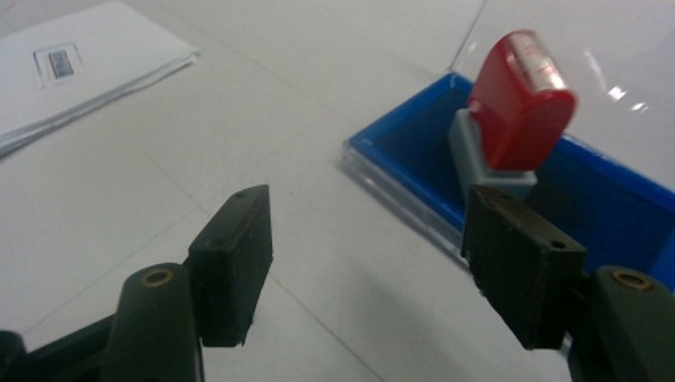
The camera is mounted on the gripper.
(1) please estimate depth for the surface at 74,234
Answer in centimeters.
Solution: 15.0 cm
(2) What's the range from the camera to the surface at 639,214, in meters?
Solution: 0.147 m
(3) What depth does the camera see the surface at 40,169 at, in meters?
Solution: 0.170 m
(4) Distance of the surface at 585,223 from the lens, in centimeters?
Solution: 14.4 cm
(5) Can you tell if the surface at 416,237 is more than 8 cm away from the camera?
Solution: yes
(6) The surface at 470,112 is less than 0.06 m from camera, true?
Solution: no
